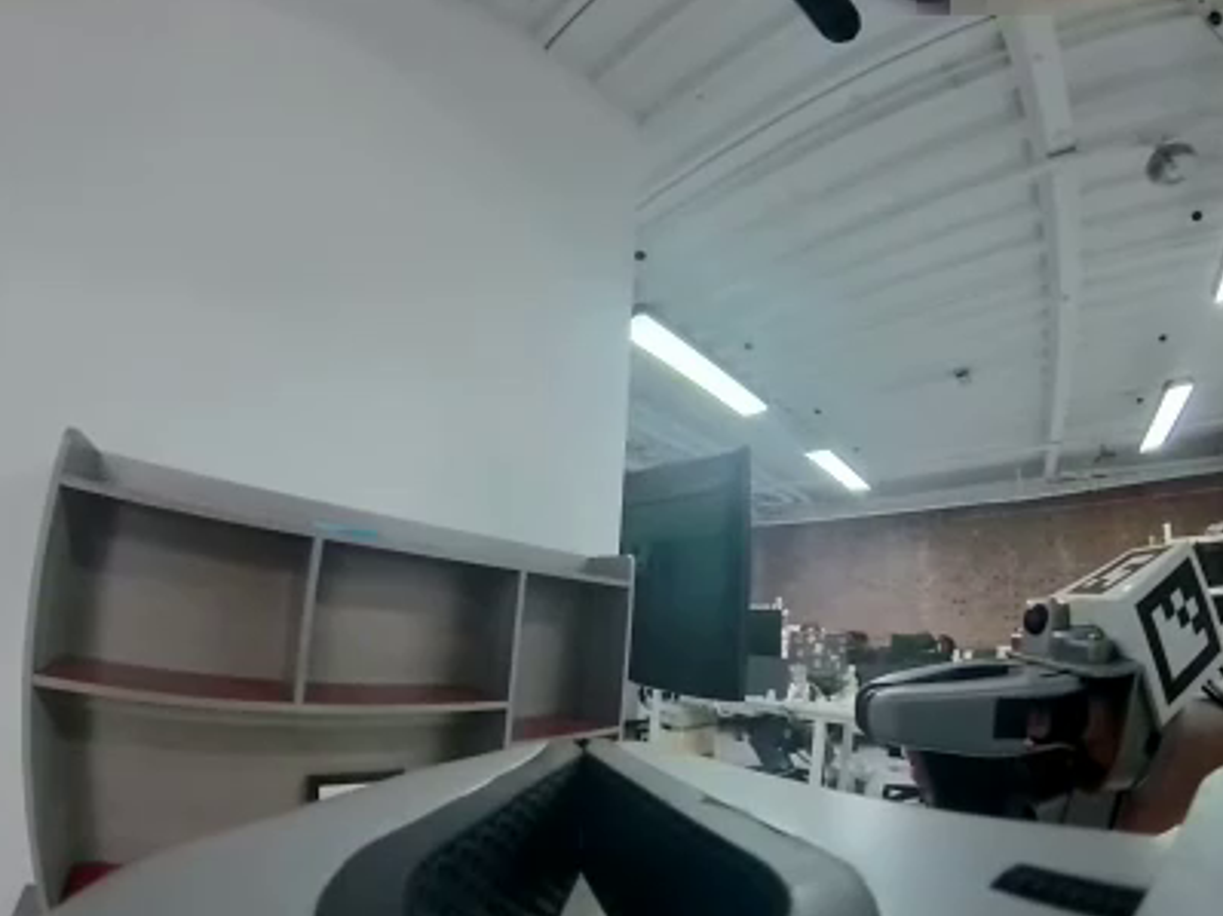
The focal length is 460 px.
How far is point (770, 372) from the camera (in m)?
3.013
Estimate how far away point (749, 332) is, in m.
2.626
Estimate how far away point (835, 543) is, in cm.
482.6
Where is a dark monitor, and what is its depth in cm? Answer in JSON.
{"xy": [688, 565], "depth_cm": 132.6}
